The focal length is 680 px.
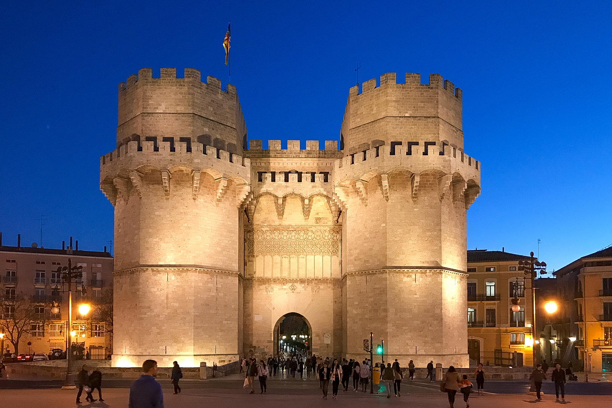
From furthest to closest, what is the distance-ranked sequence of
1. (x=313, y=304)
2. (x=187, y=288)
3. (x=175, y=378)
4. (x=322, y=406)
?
(x=313, y=304), (x=187, y=288), (x=175, y=378), (x=322, y=406)

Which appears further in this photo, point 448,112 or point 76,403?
point 448,112

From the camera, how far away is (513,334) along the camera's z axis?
5084cm

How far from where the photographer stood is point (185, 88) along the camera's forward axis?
3241cm

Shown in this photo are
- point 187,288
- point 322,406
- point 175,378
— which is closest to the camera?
point 322,406

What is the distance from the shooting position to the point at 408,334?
3134cm

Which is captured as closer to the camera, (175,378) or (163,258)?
(175,378)

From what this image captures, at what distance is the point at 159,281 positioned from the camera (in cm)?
3119

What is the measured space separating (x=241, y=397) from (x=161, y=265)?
1191 cm

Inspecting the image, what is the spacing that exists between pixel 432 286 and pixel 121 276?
48.6 feet

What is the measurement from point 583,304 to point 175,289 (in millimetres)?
30873

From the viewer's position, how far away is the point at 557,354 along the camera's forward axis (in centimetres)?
5803

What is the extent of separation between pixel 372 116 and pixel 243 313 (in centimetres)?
1258

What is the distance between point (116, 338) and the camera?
105 feet

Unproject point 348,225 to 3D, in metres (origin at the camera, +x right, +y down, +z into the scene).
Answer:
(2.14, 1.09, 34.16)

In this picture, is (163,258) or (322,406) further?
(163,258)

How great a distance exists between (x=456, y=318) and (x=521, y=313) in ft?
68.3

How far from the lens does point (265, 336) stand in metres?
36.6

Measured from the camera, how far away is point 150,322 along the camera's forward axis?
30.9 metres

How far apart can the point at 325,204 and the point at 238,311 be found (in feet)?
25.7

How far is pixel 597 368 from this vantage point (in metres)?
47.2

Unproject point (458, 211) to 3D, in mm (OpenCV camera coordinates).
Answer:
(7626, 369, 33938)

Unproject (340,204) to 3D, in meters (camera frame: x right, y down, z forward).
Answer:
(1.76, 0.05, 34.91)
